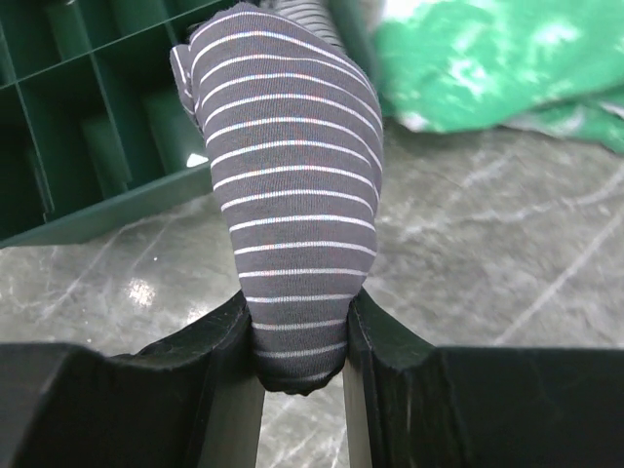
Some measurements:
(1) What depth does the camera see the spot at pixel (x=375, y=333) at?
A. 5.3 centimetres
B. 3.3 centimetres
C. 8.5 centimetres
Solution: C
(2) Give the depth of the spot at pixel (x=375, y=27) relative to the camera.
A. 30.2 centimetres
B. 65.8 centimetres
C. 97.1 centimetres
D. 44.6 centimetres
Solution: A
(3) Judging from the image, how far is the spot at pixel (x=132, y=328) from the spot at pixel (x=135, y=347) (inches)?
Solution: 0.7 inches
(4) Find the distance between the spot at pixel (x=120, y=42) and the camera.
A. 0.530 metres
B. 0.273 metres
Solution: B
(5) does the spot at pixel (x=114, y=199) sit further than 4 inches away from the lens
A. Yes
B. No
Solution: A
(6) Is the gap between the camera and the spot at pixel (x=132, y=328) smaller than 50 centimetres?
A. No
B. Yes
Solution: B
